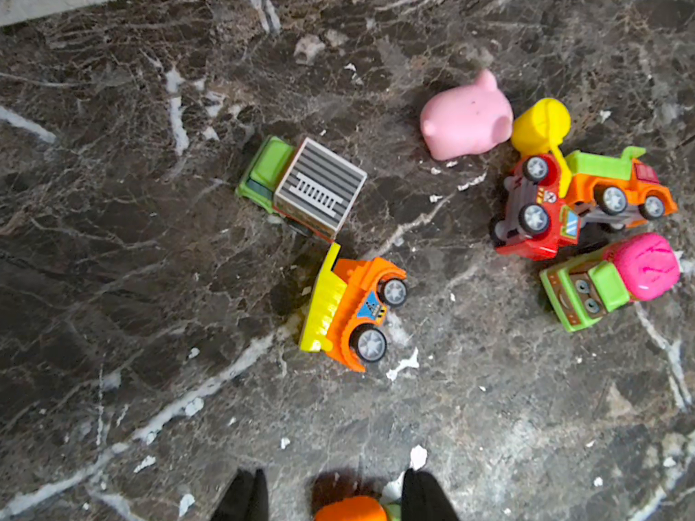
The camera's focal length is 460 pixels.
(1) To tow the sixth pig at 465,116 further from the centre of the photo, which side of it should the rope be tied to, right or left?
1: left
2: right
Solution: 2
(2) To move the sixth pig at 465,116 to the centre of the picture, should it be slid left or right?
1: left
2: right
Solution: 1
